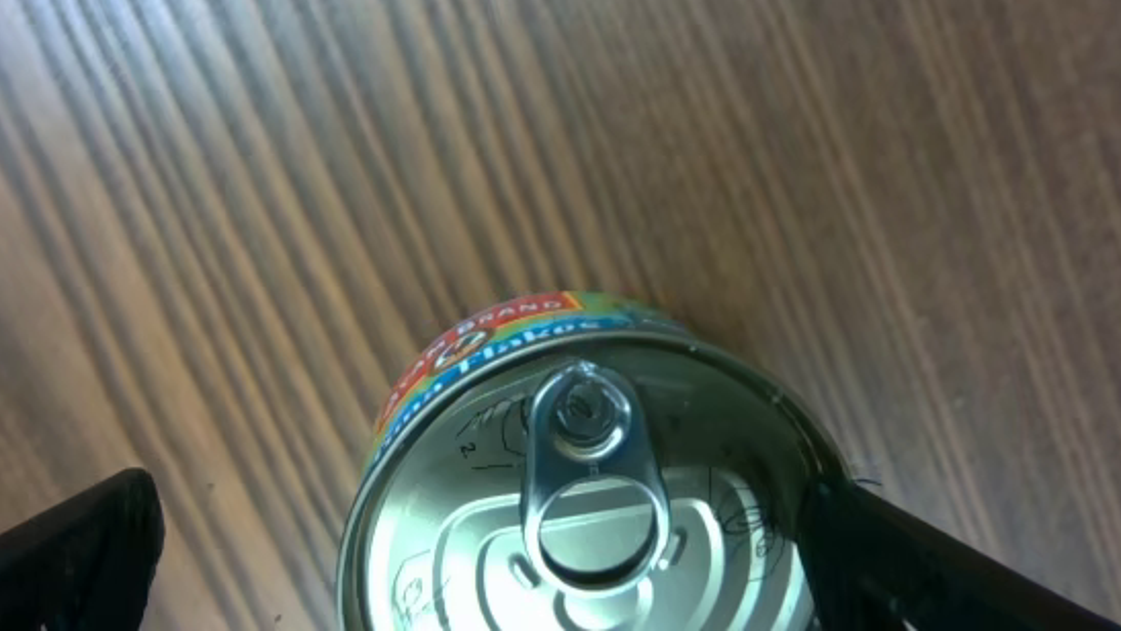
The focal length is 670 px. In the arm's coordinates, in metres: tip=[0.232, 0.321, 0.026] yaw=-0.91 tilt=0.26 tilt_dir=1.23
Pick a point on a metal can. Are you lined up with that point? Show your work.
Metal can: at (580, 490)
Spot straight below the gripper: (480, 504)
Offset right in the picture ≈ 0.014 m
Offset up in the picture ≈ 0.005 m
Picture right, in the arm's axes = (cos(yaw), sin(yaw)) = (cos(-0.91), sin(-0.91)) = (0.614, -0.790)
Picture up, in the arm's axes = (-sin(yaw), cos(yaw)) = (0.790, 0.614)
Move = offset right × picture right + offset up × picture up = 0.014 × (0.614, -0.790) + 0.005 × (0.790, 0.614) = (0.013, -0.008) m
Target = tip + move = (0.232, 0.321) + (0.013, -0.008) = (0.245, 0.313) m
Length of the move = √(0.013² + (-0.008)²) = 0.015 m
Lined up (within 0.02 m)? 0.015 < 0.02, so yes
